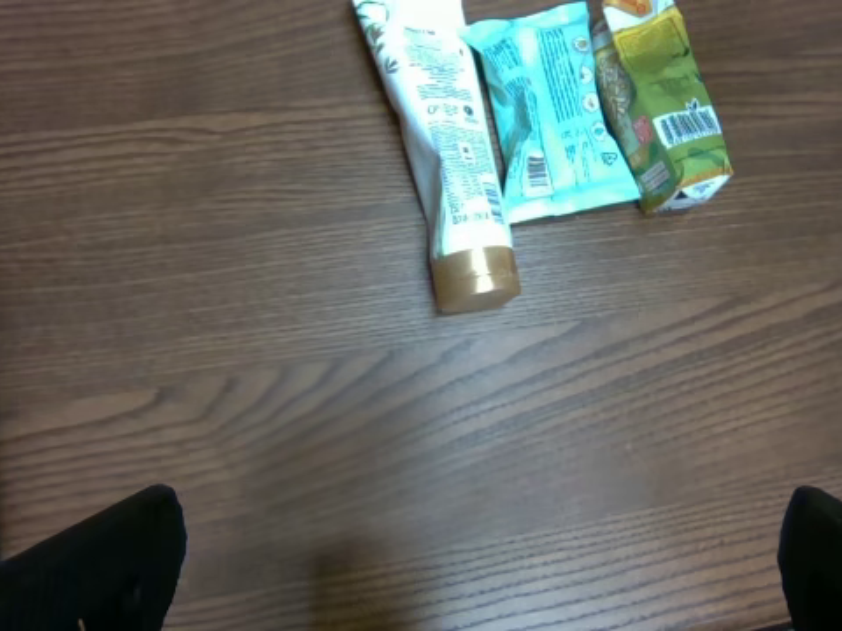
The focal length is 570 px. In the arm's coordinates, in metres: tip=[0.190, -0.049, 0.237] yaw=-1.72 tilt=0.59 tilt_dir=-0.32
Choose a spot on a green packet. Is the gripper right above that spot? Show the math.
Green packet: at (658, 107)
Spot straight below the gripper: (420, 425)
Gap right in the picture ≈ 0.129 m
Gap up in the picture ≈ 0.181 m
Picture right, in the arm's axes = (cos(yaw), sin(yaw)) = (cos(-1.72), sin(-1.72)) = (-0.149, -0.989)
Picture up, in the arm's axes = (-sin(yaw), cos(yaw)) = (0.989, -0.149)
Move = gap right × picture right + gap up × picture up = 0.129 × (-0.149, -0.989) + 0.181 × (0.989, -0.149) = (0.160, -0.155) m
Goal = tip + move = (0.190, -0.049) + (0.160, -0.155) = (0.350, -0.204) m
Distance to move = √(0.160² + (-0.155)²) = 0.223 m
Lined up (within 0.02 m)? 0.223 ≥ 0.02, so no
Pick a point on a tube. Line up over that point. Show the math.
Tube: at (421, 53)
Spot straight below the gripper: (420, 425)
Gap right in the picture ≈ -0.005 m
Gap up in the picture ≈ 0.218 m
Picture right, in the arm's axes = (cos(yaw), sin(yaw)) = (cos(-1.72), sin(-1.72)) = (-0.149, -0.989)
Picture up, in the arm's axes = (-sin(yaw), cos(yaw)) = (0.989, -0.149)
Move = gap right × picture right + gap up × picture up = -0.005 × (-0.149, -0.989) + 0.218 × (0.989, -0.149) = (0.216, -0.028) m
Goal = tip + move = (0.190, -0.049) + (0.216, -0.028) = (0.406, -0.077) m
Distance to move = √(0.216² + (-0.028)²) = 0.218 m
Lined up before moving (within 0.02 m)? 0.218 ≥ 0.02, so no
